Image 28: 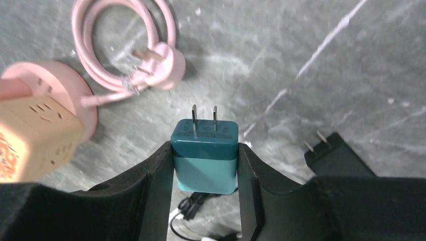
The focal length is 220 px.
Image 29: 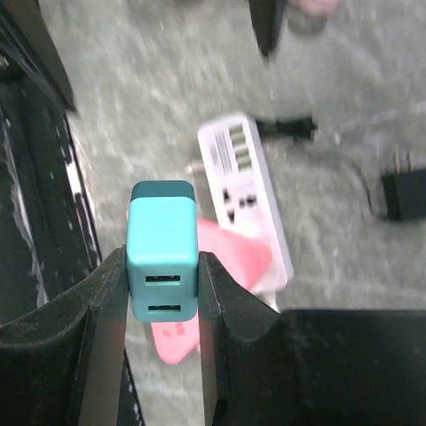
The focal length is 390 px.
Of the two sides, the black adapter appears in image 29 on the right.
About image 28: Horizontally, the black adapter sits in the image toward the right.
